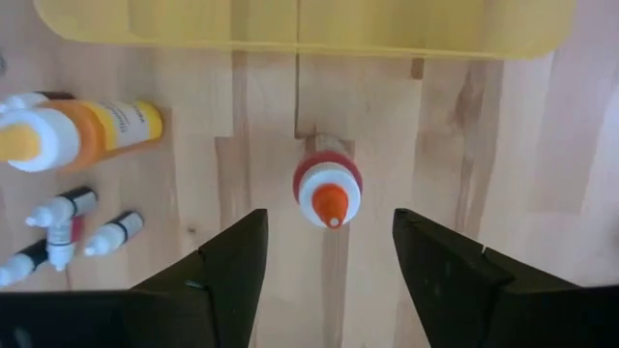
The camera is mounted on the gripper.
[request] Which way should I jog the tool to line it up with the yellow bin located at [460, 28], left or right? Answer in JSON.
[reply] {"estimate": "right"}
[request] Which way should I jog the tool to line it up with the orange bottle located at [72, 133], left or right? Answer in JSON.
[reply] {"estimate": "left"}
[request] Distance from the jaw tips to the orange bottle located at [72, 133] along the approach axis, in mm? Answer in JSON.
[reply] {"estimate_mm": 42}
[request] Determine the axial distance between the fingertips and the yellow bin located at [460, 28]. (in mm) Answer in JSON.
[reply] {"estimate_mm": 135}
